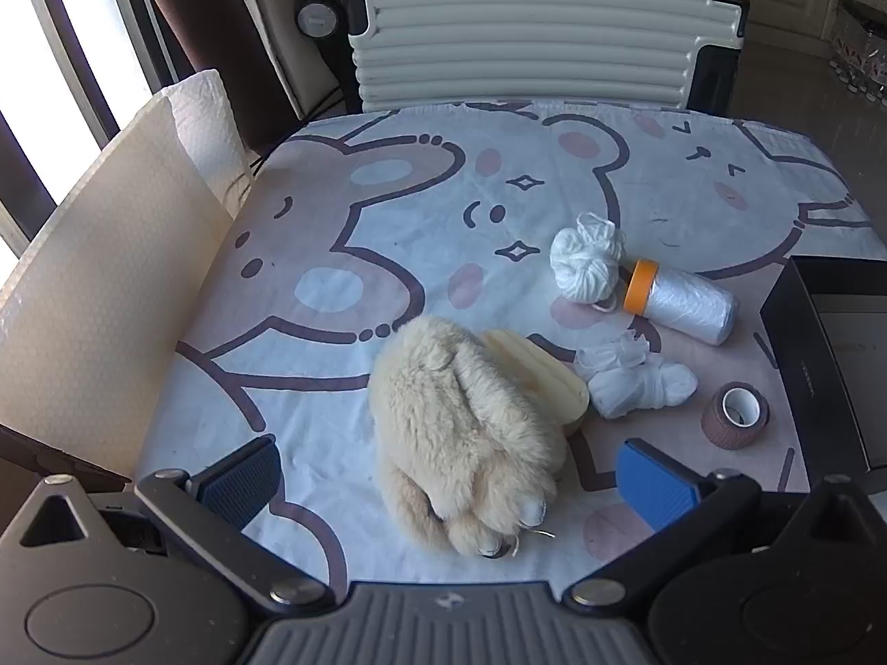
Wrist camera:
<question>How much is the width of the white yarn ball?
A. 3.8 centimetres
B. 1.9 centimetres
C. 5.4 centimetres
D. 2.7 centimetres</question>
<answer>C</answer>
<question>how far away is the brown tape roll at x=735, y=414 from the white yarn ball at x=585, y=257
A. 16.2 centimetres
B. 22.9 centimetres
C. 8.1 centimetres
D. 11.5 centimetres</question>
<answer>A</answer>
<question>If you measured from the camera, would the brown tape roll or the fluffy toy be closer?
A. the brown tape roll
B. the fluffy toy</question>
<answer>B</answer>
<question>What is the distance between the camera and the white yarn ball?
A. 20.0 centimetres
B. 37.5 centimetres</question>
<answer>B</answer>
